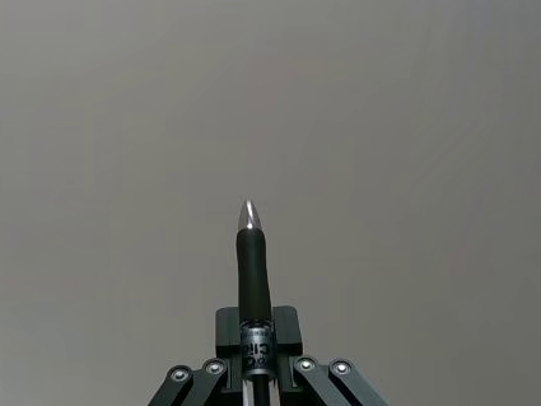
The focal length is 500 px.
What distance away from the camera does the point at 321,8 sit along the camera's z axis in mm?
322

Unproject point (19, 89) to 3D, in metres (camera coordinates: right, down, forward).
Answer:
(-0.230, -0.104, 0.441)

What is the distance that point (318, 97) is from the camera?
330 millimetres

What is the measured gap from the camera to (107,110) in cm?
40.4

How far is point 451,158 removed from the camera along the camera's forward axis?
30.1cm

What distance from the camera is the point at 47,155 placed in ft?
1.428

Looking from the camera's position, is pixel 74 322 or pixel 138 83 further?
pixel 74 322

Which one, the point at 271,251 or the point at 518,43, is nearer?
the point at 518,43

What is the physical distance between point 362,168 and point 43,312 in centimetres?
32.2

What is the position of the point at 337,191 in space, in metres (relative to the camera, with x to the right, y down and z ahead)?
(0.044, -0.008, 0.333)

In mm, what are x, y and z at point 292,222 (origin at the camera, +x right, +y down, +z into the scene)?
(14, 13, 348)

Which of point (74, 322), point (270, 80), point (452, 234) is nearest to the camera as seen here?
point (452, 234)

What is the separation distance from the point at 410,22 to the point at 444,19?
0.020 metres

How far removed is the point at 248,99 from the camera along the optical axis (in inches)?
13.85

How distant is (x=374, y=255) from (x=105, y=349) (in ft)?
0.822

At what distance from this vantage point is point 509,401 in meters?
0.303

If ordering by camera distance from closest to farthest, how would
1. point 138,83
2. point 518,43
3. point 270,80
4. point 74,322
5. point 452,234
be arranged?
1. point 518,43
2. point 452,234
3. point 270,80
4. point 138,83
5. point 74,322

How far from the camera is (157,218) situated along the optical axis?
1.295ft

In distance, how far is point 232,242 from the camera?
0.369 m

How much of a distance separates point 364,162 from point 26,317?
1.149 feet

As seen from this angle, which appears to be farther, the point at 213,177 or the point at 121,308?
the point at 121,308

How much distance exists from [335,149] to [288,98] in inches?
1.89

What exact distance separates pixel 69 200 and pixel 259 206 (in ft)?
0.600
